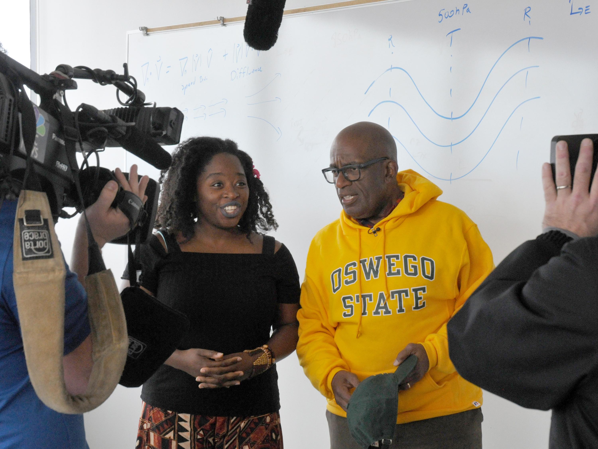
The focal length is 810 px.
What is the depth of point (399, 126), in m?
2.37
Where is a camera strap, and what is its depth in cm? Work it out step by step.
Pixel: (51, 303)
Edge pixels: (27, 148), (87, 411)
Apparent size = sqrt((87 - 27)**2 + (411 - 148)**2) = 270 px
Actual size ~ 40.7 cm
Distance from the camera = focal length * actual size / apparent size = 810 * 40.7 / 270 = 122.1 cm
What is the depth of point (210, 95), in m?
2.65
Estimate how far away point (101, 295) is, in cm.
132.2
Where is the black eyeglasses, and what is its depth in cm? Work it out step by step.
Pixel: (348, 170)
Edge pixels: (324, 177), (387, 158)
Apparent size = sqrt((387 - 324)**2 + (177 - 158)**2) = 66 px
Actual size ~ 16.1 cm
Distance from the camera = focal length * actual size / apparent size = 810 * 16.1 / 66 = 197.6 cm
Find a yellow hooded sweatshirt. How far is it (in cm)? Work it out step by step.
Pixel: (391, 297)
Edge pixels: (343, 416), (426, 179)
Apparent size = sqrt((426 - 343)**2 + (416 - 179)**2) = 251 px
Actual size ~ 58.3 cm
Distance from the camera = focal length * actual size / apparent size = 810 * 58.3 / 251 = 188.1 cm
